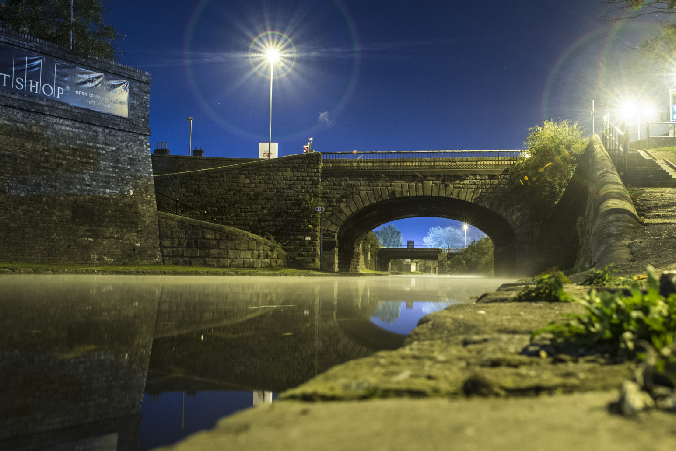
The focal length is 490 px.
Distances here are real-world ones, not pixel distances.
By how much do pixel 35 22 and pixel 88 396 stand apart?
3748cm

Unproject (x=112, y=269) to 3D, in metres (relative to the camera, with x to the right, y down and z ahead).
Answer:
(-8.24, 1.58, 18.56)

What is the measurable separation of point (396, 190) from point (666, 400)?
2552 cm

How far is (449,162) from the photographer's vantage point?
26.5 meters

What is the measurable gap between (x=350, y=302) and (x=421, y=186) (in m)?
19.4

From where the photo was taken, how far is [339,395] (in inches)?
81.7

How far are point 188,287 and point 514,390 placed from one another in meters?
10.1

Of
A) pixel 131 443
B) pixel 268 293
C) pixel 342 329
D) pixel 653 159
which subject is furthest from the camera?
pixel 653 159

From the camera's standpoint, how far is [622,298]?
2.97 meters

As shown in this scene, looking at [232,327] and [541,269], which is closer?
[232,327]

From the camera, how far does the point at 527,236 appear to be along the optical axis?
83.3 feet

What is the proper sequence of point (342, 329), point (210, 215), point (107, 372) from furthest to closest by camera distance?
point (210, 215)
point (342, 329)
point (107, 372)

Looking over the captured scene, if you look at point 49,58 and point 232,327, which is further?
point 49,58

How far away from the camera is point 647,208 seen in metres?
11.3

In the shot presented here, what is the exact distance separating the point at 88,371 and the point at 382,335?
2555mm

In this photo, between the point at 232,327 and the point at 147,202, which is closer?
the point at 232,327

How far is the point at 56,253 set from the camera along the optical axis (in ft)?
66.4

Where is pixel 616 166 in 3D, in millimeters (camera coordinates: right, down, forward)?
(9715, -2057, 16322)

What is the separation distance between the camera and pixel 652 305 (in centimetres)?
263

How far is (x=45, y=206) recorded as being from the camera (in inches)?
809

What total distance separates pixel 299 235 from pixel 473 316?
2313 cm

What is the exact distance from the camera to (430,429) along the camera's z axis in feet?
5.17

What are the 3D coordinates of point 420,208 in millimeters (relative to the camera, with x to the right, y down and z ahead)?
(5472, -1139, 31821)
